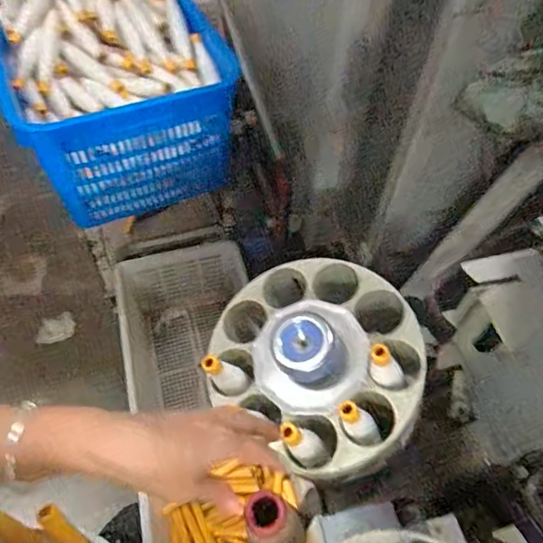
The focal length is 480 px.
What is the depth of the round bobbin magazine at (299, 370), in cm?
56.1
